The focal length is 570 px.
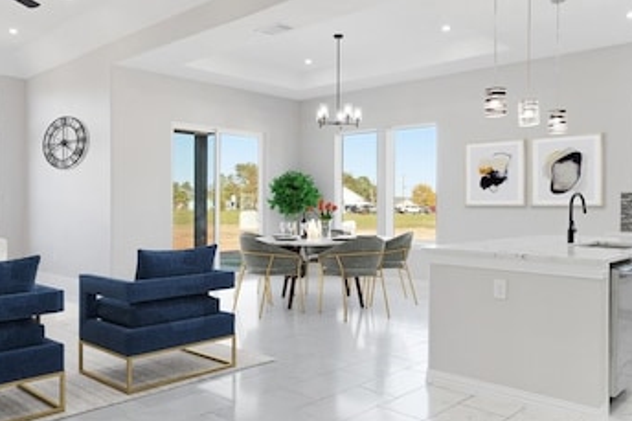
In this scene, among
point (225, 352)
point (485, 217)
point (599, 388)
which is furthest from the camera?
point (485, 217)

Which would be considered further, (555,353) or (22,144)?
(22,144)

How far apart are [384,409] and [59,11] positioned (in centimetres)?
600

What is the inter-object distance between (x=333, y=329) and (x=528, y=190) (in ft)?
10.3

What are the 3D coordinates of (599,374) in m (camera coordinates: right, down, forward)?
(1.60, 0.92, 3.28)

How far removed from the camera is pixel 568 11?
16.7 ft

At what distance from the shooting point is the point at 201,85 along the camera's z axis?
8116 millimetres

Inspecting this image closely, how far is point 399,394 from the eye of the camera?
3690mm

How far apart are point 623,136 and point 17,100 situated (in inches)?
330

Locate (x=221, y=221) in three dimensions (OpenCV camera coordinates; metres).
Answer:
(-1.44, 0.16, 8.76)

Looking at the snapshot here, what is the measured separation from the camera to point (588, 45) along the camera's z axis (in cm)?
615

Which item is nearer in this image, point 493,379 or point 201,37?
point 493,379

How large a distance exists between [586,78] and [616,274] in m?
3.84

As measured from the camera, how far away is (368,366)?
4.26m

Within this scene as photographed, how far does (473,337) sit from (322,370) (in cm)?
110

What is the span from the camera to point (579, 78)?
6436mm

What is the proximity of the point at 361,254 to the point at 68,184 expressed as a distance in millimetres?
4241

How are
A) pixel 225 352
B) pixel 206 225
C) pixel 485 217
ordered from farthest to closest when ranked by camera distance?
pixel 206 225
pixel 485 217
pixel 225 352

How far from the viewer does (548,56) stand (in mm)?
6631

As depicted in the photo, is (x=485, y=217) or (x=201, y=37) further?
(x=485, y=217)

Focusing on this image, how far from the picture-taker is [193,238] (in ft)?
28.2

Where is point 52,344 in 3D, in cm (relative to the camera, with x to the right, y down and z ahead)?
(-154, 78, 339)

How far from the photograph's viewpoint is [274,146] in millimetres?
9317
